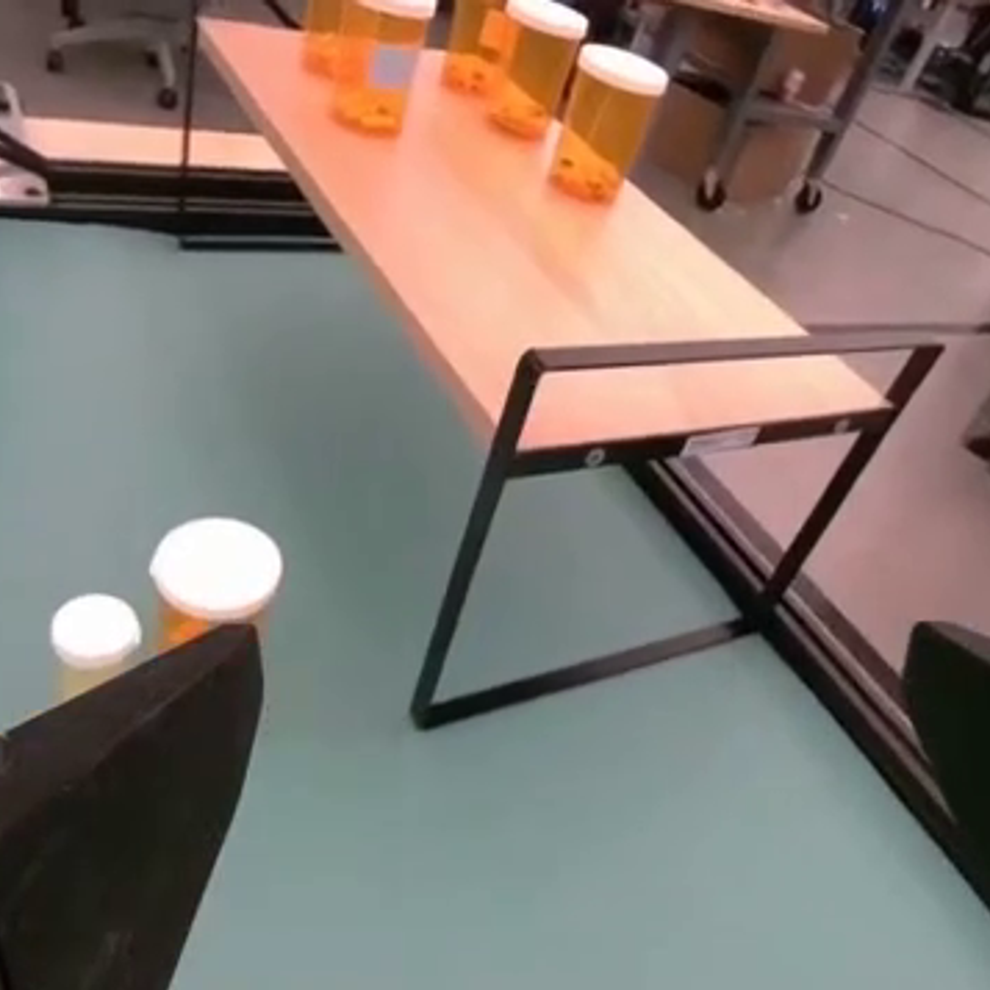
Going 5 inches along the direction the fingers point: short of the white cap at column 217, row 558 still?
yes
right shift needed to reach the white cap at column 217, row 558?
no
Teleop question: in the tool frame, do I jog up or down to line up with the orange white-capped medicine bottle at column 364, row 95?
Move up.
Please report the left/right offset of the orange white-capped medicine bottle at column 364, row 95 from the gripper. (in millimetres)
Approximately 78 millimetres left.
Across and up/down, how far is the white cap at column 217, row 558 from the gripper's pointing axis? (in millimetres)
It's 112 millimetres left and 77 millimetres down in the gripper's frame.
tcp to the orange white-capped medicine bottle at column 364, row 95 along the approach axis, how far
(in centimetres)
Around 40.6 centimetres to go.
